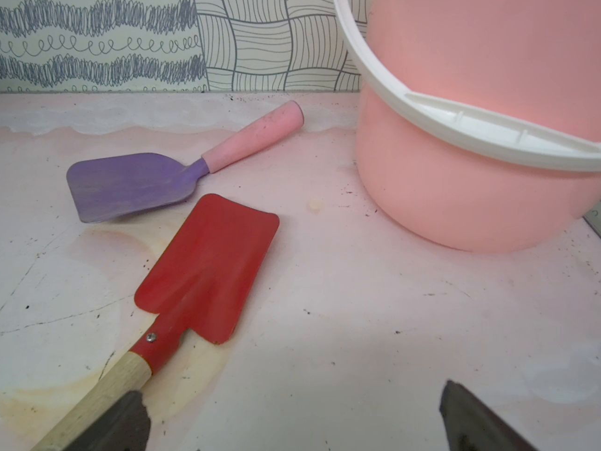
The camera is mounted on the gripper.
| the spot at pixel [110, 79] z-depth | 39.0 cm |
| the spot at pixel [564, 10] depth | 11.9 cm |
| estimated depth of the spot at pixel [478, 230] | 20.3 cm |
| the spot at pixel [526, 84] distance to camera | 13.9 cm |
